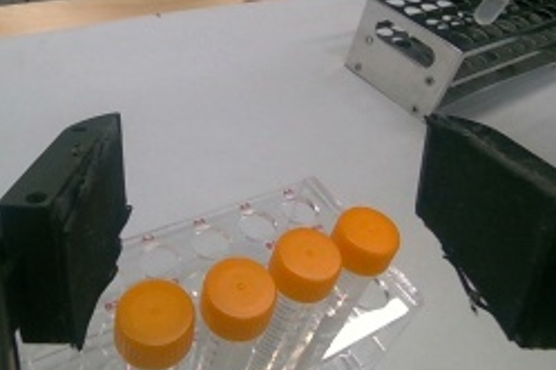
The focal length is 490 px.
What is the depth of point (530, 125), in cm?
44.2
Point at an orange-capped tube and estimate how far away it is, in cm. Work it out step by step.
Pixel: (155, 313)
Opposite edges: (114, 343), (190, 343)
Size in pixels = 190 − 114 = 76 px
True size ≈ 1.9 cm
Distance = focal length × true size / size in pixels = 490 × 1.9 / 76 = 12.2 cm
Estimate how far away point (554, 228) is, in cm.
6.9
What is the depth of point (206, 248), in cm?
20.7
